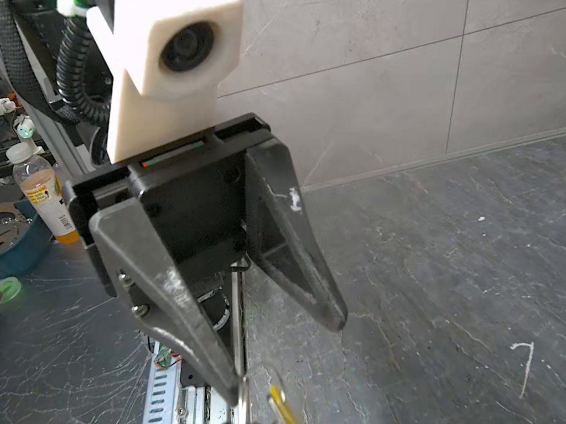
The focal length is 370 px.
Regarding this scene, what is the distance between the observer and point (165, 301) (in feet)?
0.438

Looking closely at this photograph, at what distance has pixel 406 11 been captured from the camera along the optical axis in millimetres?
651

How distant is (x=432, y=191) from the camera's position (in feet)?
2.204

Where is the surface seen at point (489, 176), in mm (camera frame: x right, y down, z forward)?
(346, -55, 677)

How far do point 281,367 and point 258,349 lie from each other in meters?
0.040

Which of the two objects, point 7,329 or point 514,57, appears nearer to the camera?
point 7,329

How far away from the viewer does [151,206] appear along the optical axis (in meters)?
0.160

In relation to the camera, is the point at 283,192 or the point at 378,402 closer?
the point at 283,192

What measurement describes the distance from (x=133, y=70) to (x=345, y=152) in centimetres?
69.3

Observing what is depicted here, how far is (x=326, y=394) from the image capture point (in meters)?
0.439

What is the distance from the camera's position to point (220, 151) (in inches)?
6.93

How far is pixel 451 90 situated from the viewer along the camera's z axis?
0.740 m

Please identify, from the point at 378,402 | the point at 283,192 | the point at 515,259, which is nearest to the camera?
the point at 283,192

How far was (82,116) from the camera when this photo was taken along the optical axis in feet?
0.654

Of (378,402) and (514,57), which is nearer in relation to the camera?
(378,402)

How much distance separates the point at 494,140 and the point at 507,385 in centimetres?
53.1

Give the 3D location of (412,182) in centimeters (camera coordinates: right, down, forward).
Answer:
(22.6, -4.7, 69.6)

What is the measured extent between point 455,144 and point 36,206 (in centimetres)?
83.7

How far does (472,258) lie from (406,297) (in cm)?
11.3

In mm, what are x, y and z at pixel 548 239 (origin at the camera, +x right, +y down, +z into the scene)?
(366, 37, 561)

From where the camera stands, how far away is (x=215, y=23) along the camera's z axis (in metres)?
0.114

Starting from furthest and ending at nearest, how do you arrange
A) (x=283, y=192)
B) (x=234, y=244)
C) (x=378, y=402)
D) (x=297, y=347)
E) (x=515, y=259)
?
(x=515, y=259), (x=297, y=347), (x=378, y=402), (x=234, y=244), (x=283, y=192)

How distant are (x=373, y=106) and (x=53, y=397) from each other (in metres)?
0.696
